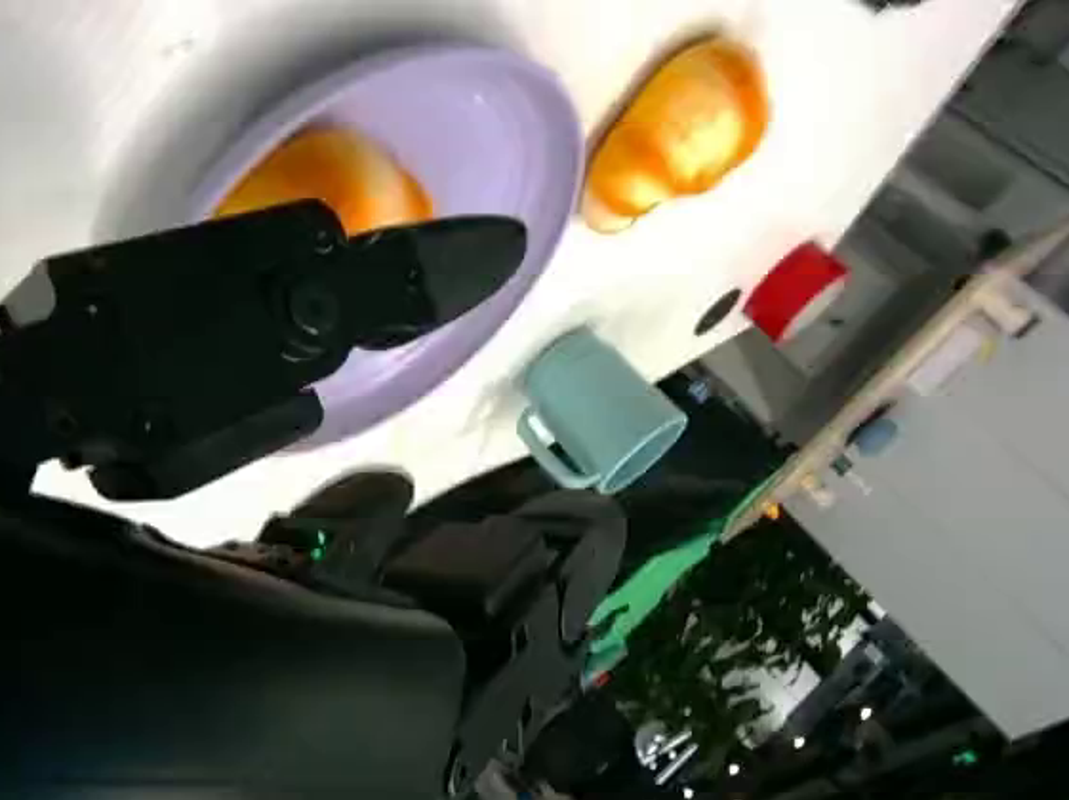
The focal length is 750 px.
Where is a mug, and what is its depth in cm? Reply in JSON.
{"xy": [603, 412], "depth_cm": 48.9}
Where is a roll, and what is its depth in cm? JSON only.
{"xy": [317, 180], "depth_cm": 22.5}
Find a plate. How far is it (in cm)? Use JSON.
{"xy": [496, 115], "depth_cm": 27.9}
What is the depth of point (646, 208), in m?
0.366
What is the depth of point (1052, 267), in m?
1.811
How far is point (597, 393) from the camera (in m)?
0.494
